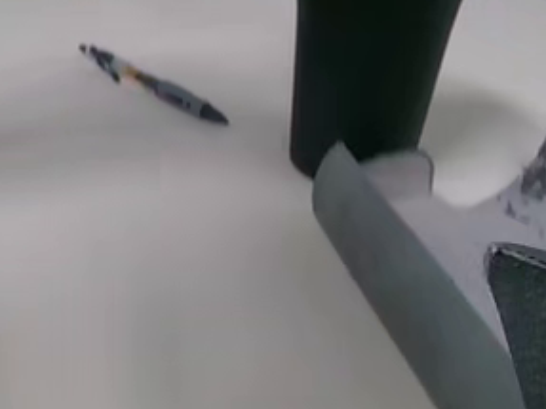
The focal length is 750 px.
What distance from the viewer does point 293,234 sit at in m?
0.323

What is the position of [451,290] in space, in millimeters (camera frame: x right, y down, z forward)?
(56, 27, 248)

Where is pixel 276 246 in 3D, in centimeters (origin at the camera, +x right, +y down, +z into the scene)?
(0.1, 1.7, 31.4)

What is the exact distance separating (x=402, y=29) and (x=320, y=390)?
156 mm

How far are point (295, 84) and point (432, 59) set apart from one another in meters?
0.060

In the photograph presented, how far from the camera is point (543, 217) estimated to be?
34.3 centimetres

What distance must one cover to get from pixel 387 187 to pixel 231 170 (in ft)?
0.244

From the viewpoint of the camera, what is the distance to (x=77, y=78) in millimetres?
446

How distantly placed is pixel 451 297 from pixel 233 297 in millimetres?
79

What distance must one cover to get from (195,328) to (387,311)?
0.069 meters

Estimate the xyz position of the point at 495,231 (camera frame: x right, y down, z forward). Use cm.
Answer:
(9.3, 1.2, 33.6)

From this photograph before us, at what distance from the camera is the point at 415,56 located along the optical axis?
33.2cm

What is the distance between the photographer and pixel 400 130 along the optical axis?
1.161 feet

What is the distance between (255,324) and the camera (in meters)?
0.270

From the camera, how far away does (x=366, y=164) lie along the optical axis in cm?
33.1

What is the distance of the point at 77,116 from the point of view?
1.321ft

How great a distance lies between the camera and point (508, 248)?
0.344ft
